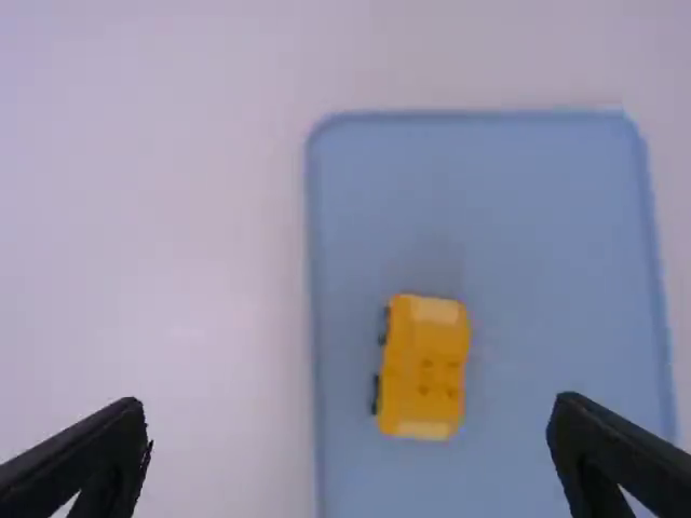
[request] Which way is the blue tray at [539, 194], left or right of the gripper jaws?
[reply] right
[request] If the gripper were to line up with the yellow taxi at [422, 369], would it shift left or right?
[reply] right
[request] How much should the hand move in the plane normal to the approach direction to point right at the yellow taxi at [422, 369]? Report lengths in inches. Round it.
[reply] 2 to the right / 4 down
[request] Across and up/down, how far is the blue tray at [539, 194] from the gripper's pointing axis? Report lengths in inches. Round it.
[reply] 6 to the right / 1 down
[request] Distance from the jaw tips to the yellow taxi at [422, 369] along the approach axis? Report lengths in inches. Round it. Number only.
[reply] 5
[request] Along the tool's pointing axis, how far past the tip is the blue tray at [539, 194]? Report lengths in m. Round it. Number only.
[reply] 0.26
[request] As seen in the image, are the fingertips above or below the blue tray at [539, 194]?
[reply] below
